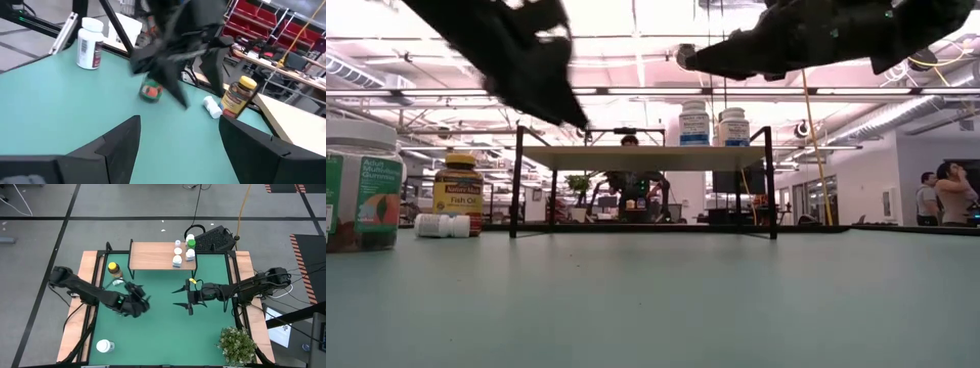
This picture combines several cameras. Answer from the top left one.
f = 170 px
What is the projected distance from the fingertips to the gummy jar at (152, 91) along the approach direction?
30.2 cm

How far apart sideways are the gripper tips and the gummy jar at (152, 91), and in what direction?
left by 4.0 cm

